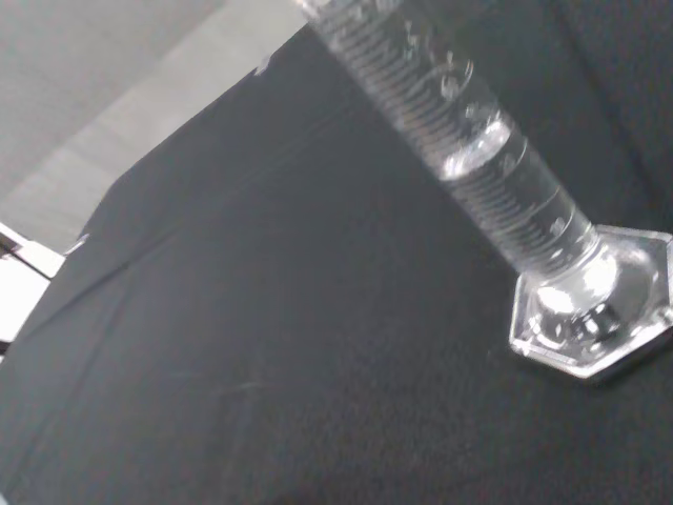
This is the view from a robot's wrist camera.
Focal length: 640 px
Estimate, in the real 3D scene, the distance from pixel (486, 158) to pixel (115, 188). 33.1in.
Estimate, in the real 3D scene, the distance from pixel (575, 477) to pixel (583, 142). 6.2in.
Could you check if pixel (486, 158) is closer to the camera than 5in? Nope.
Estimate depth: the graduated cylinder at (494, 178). 7.2in.
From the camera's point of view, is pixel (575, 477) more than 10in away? Nope.
